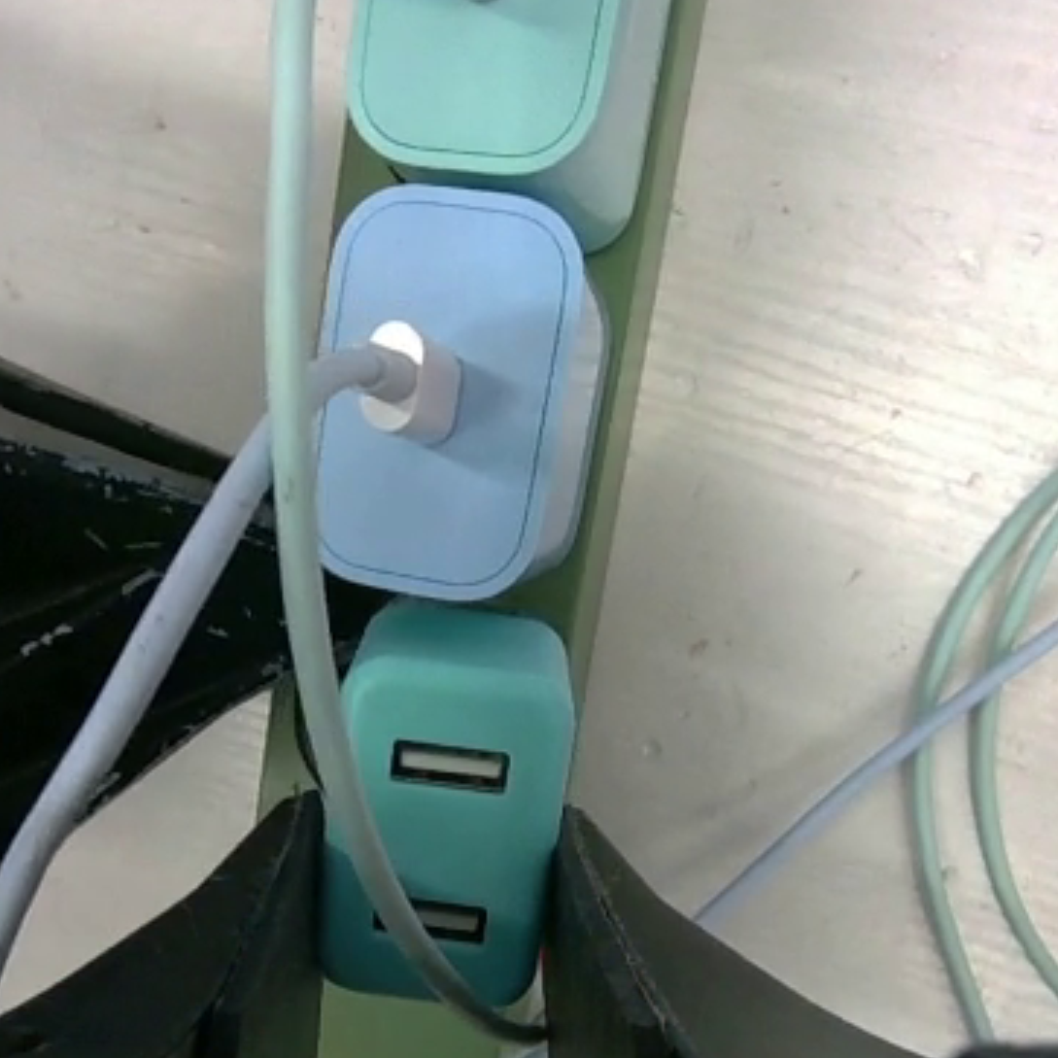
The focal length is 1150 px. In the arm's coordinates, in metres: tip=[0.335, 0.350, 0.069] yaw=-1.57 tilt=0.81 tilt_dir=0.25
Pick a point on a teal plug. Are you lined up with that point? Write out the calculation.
Teal plug: at (447, 767)
Going straight down, the gripper lands at: (435, 835)
Offset right in the image: about 0.007 m
Offset up in the image: about 0.012 m
Image right, in the arm's axes = (cos(yaw), sin(yaw)) = (cos(-1.57), sin(-1.57)) = (0.001, -1.000)
Image up, in the arm's axes = (-sin(yaw), cos(yaw)) = (1.000, 0.001)
Move = offset right * image right + offset up * image up = 0.007 * (0.001, -1.000) + 0.012 * (1.000, 0.001) = (0.012, -0.007) m
Target = tip + move = (0.335, 0.350) + (0.012, -0.007) = (0.347, 0.343) m
Distance to move = sqrt(0.012^2 + (-0.007)^2) = 0.014 m
Lined up (within 0.02 m)? 0.014 < 0.02, so yes
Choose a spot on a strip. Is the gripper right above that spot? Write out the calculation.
Strip: at (418, 1053)
Going straight down, the gripper lands at: (435, 835)
Offset right in the image: about -0.008 m
Offset up in the image: about -0.039 m
Image right, in the arm's axes = (cos(yaw), sin(yaw)) = (cos(-1.57), sin(-1.57)) = (0.001, -1.000)
Image up, in the arm's axes = (-sin(yaw), cos(yaw)) = (1.000, 0.001)
Move = offset right * image right + offset up * image up = -0.008 * (0.001, -1.000) + (-0.039) * (1.000, 0.001) = (-0.039, 0.008) m
Target = tip + move = (0.335, 0.350) + (-0.039, 0.008) = (0.296, 0.358) m
Distance to move = sqrt((-0.039)^2 + 0.008^2) = 0.040 m
Lined up (within 0.02 m)? 0.040 >= 0.02, so no
